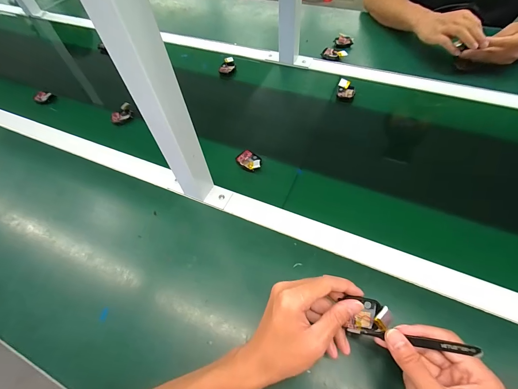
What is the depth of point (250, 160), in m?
0.504
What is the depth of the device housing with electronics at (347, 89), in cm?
60.5
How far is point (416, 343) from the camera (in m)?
0.268
